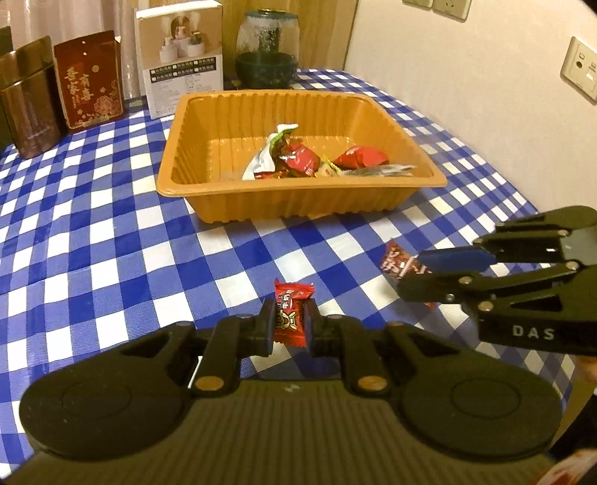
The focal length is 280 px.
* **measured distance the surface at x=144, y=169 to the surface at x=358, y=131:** 30 cm
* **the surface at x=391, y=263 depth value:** 18 cm
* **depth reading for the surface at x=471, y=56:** 37 cm
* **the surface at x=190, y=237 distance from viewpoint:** 25 cm
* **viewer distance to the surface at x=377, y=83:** 61 cm
